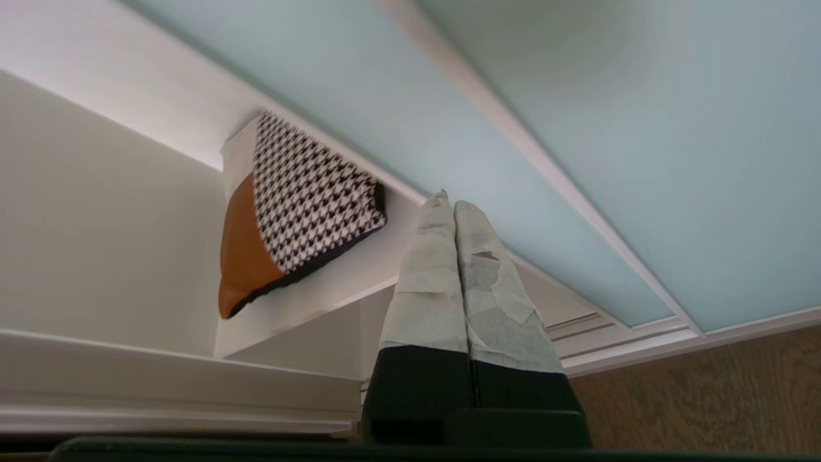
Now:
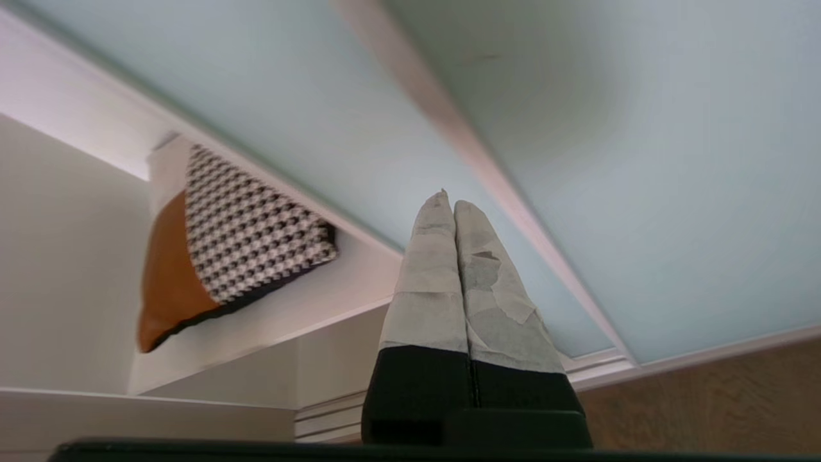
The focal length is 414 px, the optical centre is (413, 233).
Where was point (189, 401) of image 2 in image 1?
[265, 367]
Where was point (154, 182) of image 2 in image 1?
[227, 170]
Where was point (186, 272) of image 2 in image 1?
[256, 245]
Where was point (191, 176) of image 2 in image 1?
[257, 159]
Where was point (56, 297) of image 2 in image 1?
[153, 272]
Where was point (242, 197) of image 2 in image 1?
[301, 174]
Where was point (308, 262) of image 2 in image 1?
[359, 230]
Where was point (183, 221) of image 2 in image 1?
[252, 200]
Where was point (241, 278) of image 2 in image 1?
[302, 248]
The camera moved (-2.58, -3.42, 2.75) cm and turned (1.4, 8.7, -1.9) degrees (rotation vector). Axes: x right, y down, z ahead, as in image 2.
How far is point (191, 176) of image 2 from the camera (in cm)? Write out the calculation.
Same point in image 1: (257, 159)
Lens distortion: small
With the camera's turn undone = (257, 159) rotated by (-1.4, -8.7, 1.9) degrees = (184, 158)
Disparity in y = 158 − 176 = -18 px
Pixels from centre = 158 − 233 = -75 px
Depth = (focal length × move down − pixels from centre × move ahead) / disparity = (414 × (-3.42) − (-75) × 2.75) / (-18) = (-1415.88 − (-206.25)) / (-18) = -1209.63 / (-18) = 67.2 cm
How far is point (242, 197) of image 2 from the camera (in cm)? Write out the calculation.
Same point in image 1: (301, 174)
Lens distortion: small
With the camera's turn undone = (301, 174) rotated by (-1.4, -8.7, 1.9) degrees = (233, 176)
Disparity in y = 176 − 197 = -21 px
Pixels from centre = 176 − 233 = -57 px
Depth = (focal length × move down − pixels from centre × move ahead) / disparity = (414 × (-3.42) − (-57) × 2.75) / (-21) = (-1415.88 − (-156.75)) / (-21) = -1259.13 / (-21) = 60.0 cm
